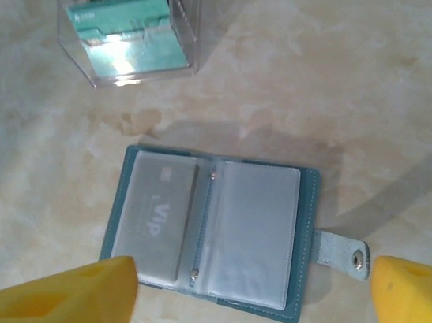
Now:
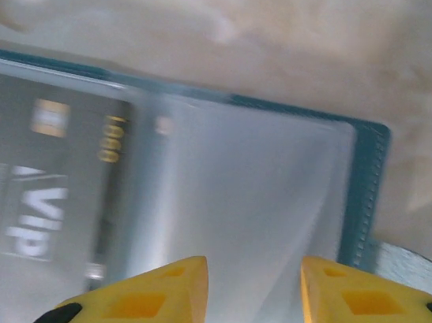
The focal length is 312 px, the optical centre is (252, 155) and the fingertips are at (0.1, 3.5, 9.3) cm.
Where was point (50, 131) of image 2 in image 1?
[166, 179]
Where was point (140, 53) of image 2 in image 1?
[204, 144]
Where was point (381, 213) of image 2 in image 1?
[322, 217]
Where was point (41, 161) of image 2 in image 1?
[161, 192]
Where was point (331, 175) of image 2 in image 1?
[289, 195]
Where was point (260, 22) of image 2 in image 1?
[258, 126]
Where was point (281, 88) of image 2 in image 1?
[268, 155]
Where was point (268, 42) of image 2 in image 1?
[261, 135]
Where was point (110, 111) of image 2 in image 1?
[190, 169]
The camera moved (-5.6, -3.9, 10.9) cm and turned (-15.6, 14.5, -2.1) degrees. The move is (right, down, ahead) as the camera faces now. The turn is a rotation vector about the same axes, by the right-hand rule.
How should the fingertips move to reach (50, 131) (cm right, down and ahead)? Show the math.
In image 1: (166, 179)
Lens distortion: small
Corrected for the turn = (166, 179) rotated by (15.6, -14.5, 2.1) degrees = (70, 85)
Shift in y = 85 - 131 = -46 px
Pixels from centre = 85 - 155 = -70 px
Depth = (focal length · move down - pixels from centre · move ahead) / shift = (312 · (-3.9) - (-70) · 10.9) / (-46) = (-1216.8 - (-763)) / (-46) = -453.8 / (-46) = 9.9 cm
Right of the camera = (x - centre x) · depth / focal length = (50 - 252) · 9.9 / 312 = -6.4 cm
Down from the camera = (y - centre y) · depth / focal length = (131 - 155) · 9.9 / 312 = -0.8 cm
Offset = (right, down, depth) - fingertips = (-6.4, -0.8, 9.9) - (0.1, 3.5, 9.3) = (-6.5, -4.3, 0.6) cm
If I closed now, would that point be between the fingertips? no
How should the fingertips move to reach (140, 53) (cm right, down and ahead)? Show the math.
In image 1: (204, 144)
Lens distortion: small
Corrected for the turn = (204, 144) rotated by (15.6, -14.5, 2.1) degrees = (115, 47)
Shift in x = 115 - 140 = -25 px
Pixels from centre = 115 - 252 = -137 px
Depth = (focal length · move right - pixels from centre · move ahead) / shift = (312 · (-5.6) - (-137) · 10.9) / (-25) = (-1747.2 - (-1493.3)) / (-25) = -253.9 / (-25) = 10.2 cm
Right of the camera = (x - centre x) · depth / focal length = (140 - 252) · 10.2 / 312 = -3.7 cm
Down from the camera = (y - centre y) · depth / focal length = (53 - 155) · 10.2 / 312 = -3.3 cm
Offset = (right, down, depth) - fingertips = (-3.7, -3.3, 10.2) - (0.1, 3.5, 9.3) = (-3.8, -6.8, 0.9) cm
If I closed now, would that point be between the fingertips? no
